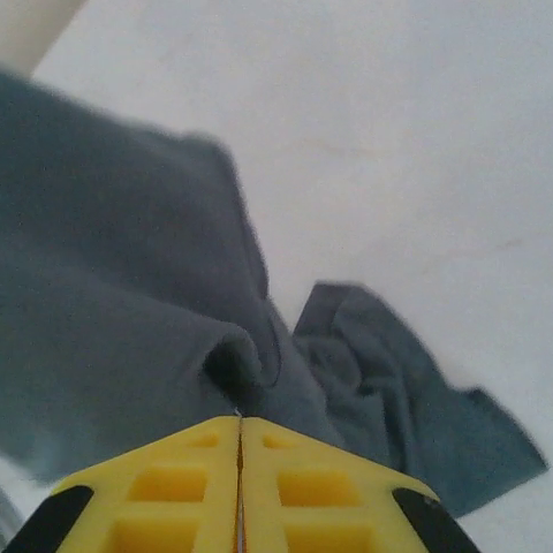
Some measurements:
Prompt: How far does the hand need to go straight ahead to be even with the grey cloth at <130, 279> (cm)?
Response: 5.0

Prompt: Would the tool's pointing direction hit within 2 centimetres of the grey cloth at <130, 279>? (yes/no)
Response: No.

